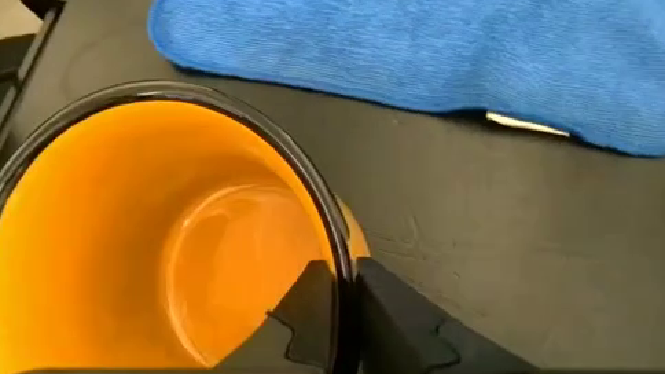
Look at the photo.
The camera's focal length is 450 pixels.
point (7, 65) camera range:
257 mm.
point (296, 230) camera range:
150 mm.
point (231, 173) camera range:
143 mm.
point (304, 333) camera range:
67 mm.
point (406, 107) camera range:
217 mm.
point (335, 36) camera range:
231 mm.
